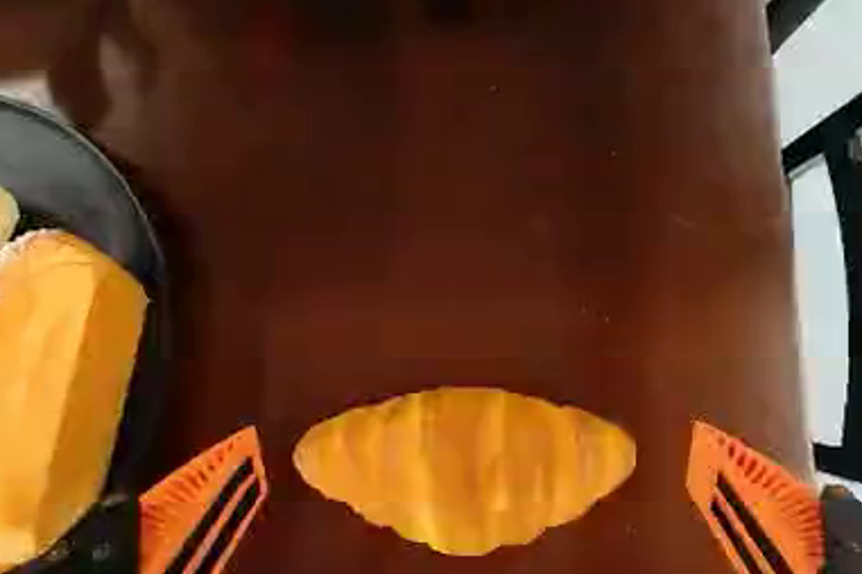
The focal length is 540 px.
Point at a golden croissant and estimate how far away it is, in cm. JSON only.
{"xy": [467, 471], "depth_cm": 21.0}
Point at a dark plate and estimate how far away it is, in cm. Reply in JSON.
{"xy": [59, 177], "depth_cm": 27.0}
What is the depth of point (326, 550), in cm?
25.1
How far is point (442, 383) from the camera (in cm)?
26.1
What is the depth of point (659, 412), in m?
0.257
